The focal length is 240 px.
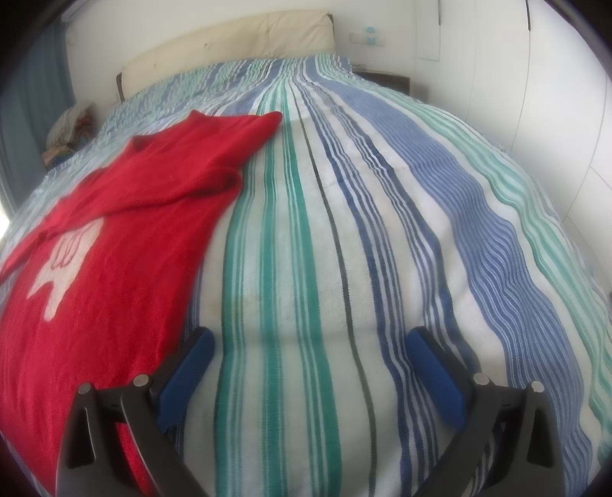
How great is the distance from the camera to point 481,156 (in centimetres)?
16.2

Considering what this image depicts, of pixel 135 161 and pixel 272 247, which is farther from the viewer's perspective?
pixel 135 161

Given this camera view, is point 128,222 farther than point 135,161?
No

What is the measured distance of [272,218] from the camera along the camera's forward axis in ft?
0.440

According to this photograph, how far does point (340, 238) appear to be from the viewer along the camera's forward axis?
11.9 centimetres

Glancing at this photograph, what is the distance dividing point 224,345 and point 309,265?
0.172 ft

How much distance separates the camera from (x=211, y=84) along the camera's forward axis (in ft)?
3.044

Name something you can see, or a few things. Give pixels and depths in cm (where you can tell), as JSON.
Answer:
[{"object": "small red sweater", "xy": [115, 245], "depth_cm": 12.8}, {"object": "cream headboard", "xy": [230, 42]}]

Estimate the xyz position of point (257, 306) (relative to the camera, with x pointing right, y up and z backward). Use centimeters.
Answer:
(-2.2, -1.9, -9.9)

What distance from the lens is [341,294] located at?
9.9 cm

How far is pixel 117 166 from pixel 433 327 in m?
0.420

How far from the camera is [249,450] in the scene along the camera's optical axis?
2.44 inches

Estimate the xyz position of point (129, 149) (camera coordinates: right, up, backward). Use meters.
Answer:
(-0.296, 0.186, -0.270)

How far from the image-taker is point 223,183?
156mm

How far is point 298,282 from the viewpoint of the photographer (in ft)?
0.343

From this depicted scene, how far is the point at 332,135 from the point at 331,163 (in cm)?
5.8

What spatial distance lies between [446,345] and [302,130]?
230 millimetres

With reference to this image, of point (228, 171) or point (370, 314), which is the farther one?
point (228, 171)
